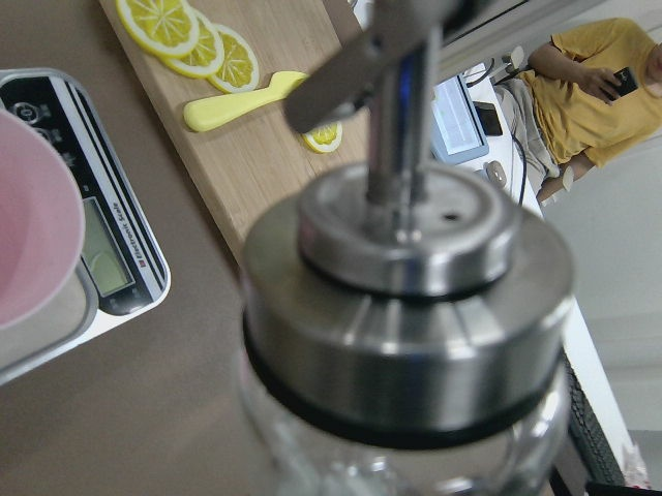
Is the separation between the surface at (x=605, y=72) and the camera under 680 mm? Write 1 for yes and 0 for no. 0
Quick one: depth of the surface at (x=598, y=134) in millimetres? Approx. 1778 mm
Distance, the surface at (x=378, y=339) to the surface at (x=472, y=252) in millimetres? Approx. 34 mm
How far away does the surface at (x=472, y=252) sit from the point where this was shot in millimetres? Approx. 128 mm
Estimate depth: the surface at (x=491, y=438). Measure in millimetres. Approx. 138 mm
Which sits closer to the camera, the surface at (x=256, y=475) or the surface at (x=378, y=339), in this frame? The surface at (x=378, y=339)
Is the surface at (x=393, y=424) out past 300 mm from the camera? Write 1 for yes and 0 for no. 0
